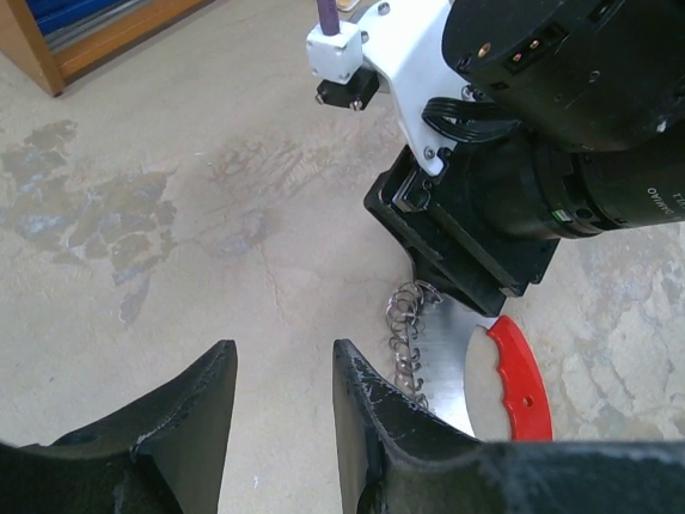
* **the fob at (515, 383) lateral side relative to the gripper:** Right
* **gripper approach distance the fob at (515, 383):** 2.8 in
